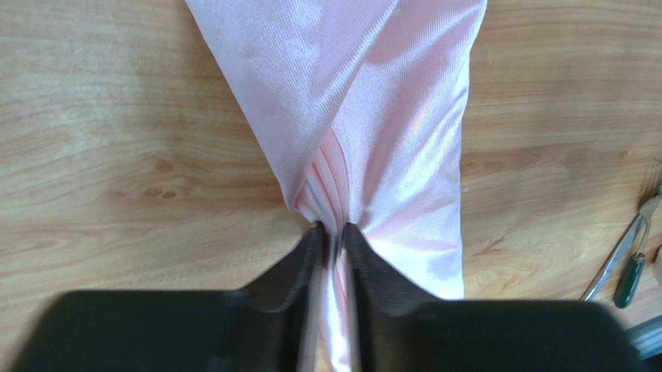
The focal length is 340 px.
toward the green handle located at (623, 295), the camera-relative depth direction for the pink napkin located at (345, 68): farther
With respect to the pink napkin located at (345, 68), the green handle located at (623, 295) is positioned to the right in the frame.
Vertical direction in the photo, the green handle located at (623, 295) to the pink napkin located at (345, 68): up.
